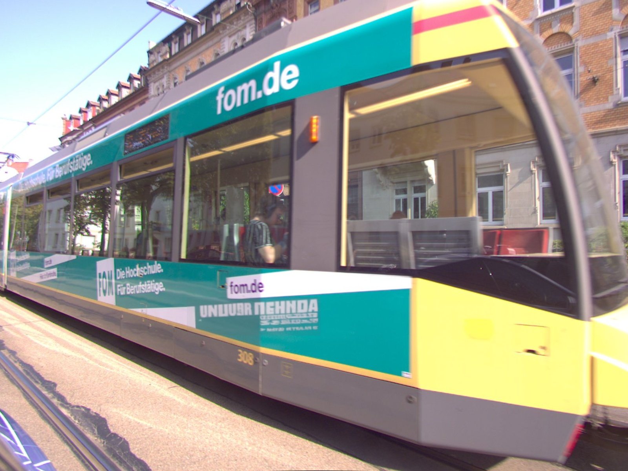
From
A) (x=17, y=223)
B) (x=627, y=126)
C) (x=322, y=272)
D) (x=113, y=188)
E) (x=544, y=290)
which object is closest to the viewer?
(x=544, y=290)

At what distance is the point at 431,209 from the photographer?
225 cm

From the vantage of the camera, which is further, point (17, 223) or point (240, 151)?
point (17, 223)

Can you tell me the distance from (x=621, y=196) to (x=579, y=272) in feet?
6.88

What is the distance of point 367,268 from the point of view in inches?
104

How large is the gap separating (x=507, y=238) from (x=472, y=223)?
20 centimetres

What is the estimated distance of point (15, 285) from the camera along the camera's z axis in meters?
9.03

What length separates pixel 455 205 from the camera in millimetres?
2139

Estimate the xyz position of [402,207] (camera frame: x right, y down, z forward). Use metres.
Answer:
(0.54, -0.16, 2.35)

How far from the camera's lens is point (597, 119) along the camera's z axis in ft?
11.3

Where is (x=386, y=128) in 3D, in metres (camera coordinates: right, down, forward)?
(0.46, -0.65, 2.43)

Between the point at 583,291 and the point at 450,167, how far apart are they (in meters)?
0.94

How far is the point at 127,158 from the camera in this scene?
4960 millimetres

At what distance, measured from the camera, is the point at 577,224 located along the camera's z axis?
77.0 inches

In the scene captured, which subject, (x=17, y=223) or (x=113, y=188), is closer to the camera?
(x=113, y=188)

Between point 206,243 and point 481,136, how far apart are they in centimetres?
312

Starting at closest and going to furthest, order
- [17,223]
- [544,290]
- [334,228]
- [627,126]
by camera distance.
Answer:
[544,290] → [334,228] → [627,126] → [17,223]

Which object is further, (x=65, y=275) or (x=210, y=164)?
(x=65, y=275)

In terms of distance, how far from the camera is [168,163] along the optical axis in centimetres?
467

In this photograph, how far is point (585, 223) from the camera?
1946mm

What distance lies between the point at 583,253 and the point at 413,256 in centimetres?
85

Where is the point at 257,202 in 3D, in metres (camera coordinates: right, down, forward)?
(-0.88, -0.51, 6.14)

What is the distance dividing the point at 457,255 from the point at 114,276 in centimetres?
442
